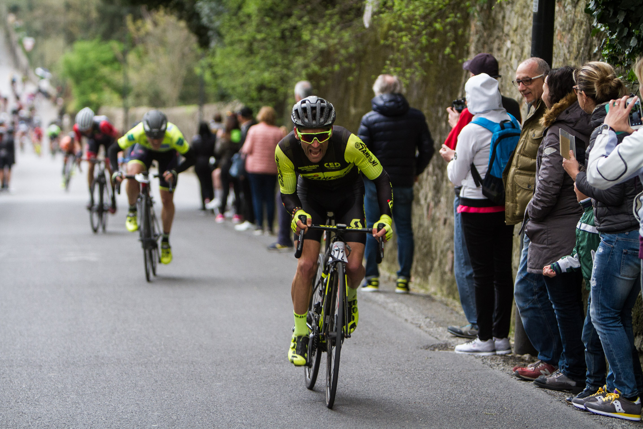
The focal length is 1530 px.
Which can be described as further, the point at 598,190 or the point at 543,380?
the point at 543,380

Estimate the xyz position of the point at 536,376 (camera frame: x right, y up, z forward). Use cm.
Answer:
(152, -114, 1083)

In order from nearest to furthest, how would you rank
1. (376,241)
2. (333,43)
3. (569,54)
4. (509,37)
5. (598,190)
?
(598,190) → (569,54) → (509,37) → (376,241) → (333,43)

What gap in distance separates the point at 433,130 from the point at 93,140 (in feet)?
39.0

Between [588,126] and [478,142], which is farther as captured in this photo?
[478,142]

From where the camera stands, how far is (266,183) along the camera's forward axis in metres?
26.7

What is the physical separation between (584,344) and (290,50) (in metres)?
18.5

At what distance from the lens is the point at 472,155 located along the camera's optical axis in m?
11.8

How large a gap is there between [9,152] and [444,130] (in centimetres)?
3084

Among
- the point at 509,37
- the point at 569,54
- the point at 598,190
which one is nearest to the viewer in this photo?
the point at 598,190

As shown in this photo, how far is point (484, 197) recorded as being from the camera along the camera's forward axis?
1189cm

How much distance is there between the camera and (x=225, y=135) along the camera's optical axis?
31094 millimetres

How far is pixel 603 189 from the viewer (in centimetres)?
811

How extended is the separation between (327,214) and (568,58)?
3133mm

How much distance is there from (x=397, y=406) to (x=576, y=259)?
4.81 feet

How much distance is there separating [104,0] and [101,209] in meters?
53.2

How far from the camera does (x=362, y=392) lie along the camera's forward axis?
10.3 meters

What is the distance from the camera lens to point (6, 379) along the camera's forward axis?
10656 millimetres

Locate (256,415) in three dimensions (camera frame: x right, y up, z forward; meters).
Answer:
(-0.39, -1.22, 9.30)

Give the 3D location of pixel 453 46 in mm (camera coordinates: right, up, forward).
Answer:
(1507, 1911, 17453)

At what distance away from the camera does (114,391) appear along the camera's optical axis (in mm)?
10125

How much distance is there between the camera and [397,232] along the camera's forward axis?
17.3 metres

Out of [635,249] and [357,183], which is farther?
[357,183]
